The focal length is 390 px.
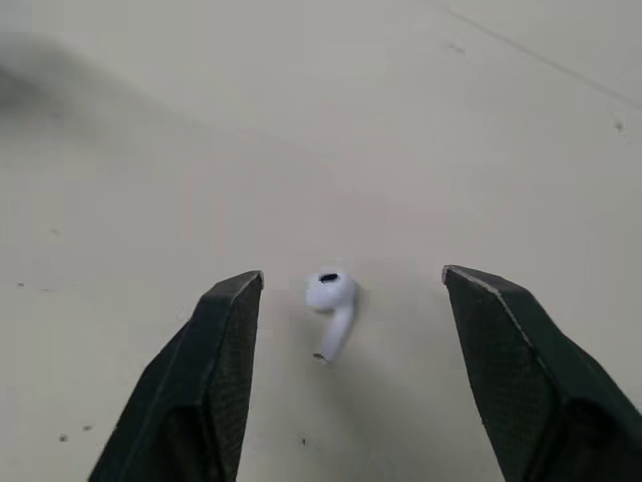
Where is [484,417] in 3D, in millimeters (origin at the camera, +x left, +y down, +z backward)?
(-34, 36, -81)

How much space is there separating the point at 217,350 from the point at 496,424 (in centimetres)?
5.5

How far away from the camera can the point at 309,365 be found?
0.392 feet

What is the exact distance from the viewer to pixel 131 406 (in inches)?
2.35

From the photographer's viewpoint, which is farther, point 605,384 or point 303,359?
point 303,359

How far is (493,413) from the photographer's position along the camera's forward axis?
0.250ft

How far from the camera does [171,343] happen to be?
0.067m

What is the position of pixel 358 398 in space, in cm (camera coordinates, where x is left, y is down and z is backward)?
(-1.0, 4.5, -11.5)

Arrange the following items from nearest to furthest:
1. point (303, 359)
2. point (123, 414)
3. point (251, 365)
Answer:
1. point (123, 414)
2. point (251, 365)
3. point (303, 359)

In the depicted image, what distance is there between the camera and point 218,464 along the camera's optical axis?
0.065m

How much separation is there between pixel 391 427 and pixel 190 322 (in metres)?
0.069

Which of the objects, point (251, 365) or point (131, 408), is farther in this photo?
point (251, 365)

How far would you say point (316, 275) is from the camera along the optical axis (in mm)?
131

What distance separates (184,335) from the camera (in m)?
0.067

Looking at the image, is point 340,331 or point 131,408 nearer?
point 131,408

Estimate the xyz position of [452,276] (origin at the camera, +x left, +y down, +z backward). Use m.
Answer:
(-0.033, 0.008, -0.099)

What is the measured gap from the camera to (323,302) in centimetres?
12.6

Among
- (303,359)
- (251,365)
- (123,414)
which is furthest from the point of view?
(303,359)

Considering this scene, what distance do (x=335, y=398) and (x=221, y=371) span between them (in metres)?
0.059

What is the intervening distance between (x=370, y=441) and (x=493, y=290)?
59mm

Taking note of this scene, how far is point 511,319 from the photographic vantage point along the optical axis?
0.068 m

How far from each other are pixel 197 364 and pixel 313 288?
0.068 metres
